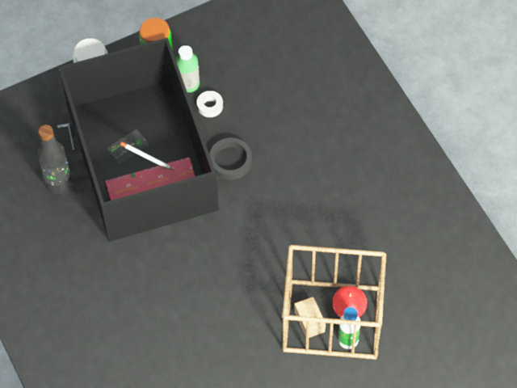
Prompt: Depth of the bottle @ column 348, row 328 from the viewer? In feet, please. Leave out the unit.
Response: 10.9

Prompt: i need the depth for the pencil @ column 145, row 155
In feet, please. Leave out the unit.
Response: 11.5

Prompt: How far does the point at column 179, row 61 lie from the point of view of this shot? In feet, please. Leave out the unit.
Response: 12.0

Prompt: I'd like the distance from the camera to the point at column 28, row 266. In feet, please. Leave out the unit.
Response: 11.5

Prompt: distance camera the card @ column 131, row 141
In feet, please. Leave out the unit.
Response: 12.0

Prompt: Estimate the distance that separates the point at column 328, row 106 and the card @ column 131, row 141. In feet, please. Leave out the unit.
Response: 1.6

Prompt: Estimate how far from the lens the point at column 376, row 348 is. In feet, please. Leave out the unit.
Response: 11.0

